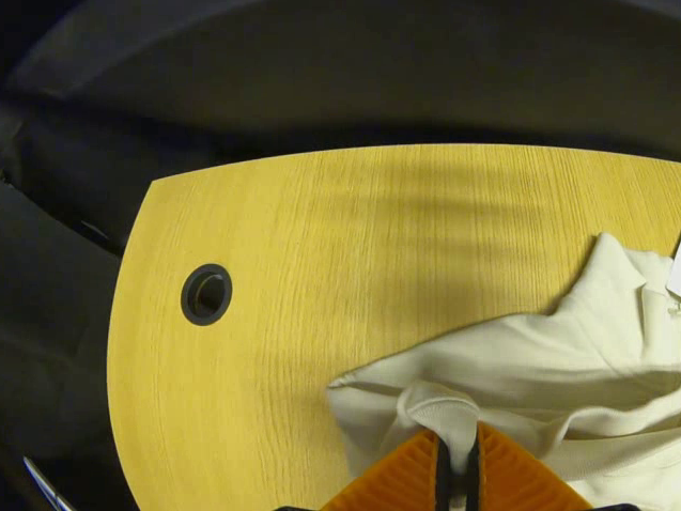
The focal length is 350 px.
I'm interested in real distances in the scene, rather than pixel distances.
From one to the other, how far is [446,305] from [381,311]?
0.137ft

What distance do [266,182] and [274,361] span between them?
0.171m

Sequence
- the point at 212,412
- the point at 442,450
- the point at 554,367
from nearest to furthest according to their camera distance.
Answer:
1. the point at 442,450
2. the point at 554,367
3. the point at 212,412

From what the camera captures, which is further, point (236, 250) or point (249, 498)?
point (236, 250)

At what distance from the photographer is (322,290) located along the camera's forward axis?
233 millimetres

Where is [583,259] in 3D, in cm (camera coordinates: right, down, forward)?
(16.1, 0.0, 18.7)

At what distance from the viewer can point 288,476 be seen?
0.603 ft

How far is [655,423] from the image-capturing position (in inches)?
4.52

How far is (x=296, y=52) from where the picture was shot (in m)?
0.210

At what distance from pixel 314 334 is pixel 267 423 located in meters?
0.079

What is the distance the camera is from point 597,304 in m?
0.165

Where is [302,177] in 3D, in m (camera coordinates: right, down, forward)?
(-0.036, -0.074, 0.287)

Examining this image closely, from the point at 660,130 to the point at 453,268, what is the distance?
23.7 centimetres

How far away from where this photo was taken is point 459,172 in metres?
0.245

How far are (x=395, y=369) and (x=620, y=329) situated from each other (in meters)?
0.149

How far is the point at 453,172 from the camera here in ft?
0.809

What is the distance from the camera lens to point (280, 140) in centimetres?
31.7

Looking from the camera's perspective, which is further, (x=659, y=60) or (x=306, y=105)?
(x=306, y=105)

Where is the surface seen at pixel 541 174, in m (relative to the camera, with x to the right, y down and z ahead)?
(0.149, -0.076, 0.225)

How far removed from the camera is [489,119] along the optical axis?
240 millimetres

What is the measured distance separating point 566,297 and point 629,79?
0.643 feet

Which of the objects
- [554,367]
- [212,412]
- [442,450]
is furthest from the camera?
[212,412]
